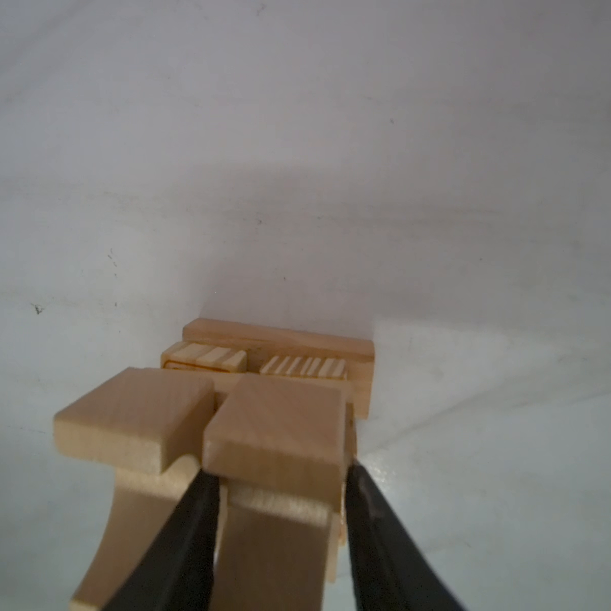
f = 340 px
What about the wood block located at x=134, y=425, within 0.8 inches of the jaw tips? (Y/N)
N
